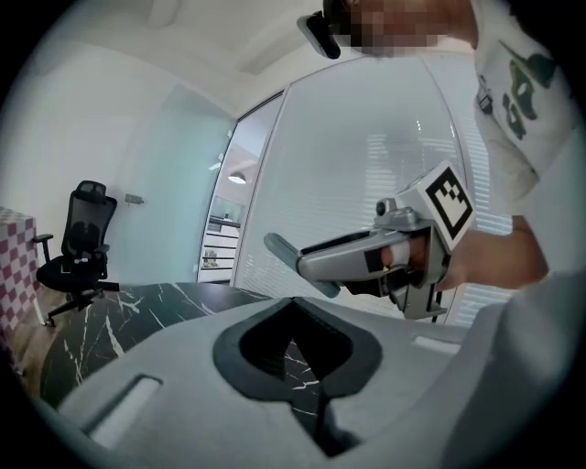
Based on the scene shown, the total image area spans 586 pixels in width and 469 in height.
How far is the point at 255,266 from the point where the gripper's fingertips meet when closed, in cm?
75.3

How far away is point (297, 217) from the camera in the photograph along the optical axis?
2.230ft

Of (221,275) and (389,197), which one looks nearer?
(389,197)

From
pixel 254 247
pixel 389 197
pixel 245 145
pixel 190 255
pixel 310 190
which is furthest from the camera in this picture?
pixel 245 145

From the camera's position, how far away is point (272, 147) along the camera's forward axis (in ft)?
2.872

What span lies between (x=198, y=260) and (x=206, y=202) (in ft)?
2.328

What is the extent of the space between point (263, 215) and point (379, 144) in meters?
0.707

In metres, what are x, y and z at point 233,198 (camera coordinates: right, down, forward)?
(-1.002, -0.566, 2.159)

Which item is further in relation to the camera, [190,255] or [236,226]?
[236,226]

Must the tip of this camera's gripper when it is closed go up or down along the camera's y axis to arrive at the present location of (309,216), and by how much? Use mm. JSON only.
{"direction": "up", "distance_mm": 127}

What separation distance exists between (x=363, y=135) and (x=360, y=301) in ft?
2.358

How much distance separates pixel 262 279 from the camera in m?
0.761

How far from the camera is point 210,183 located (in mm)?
1449

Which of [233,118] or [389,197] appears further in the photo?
[233,118]

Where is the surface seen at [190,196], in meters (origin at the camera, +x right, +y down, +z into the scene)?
(-1.129, -0.395, 1.298)

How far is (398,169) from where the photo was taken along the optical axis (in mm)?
431

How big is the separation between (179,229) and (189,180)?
54.1cm

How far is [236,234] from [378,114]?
2.209 m

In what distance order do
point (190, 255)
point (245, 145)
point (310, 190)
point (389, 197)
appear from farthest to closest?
point (245, 145) > point (190, 255) > point (310, 190) > point (389, 197)

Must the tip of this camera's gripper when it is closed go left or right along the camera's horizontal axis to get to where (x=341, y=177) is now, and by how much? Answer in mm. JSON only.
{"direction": "right", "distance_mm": 207}

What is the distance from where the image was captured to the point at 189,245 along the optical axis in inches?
53.92

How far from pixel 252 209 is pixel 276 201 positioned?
20.5 centimetres

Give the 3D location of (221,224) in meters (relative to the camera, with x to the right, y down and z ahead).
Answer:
(-1.050, -0.108, 1.878)

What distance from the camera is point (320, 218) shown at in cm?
60.7

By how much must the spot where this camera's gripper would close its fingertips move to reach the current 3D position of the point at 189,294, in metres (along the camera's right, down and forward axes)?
(-0.396, 0.181, 0.313)

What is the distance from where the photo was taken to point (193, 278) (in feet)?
4.747

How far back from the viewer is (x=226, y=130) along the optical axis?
1422 millimetres
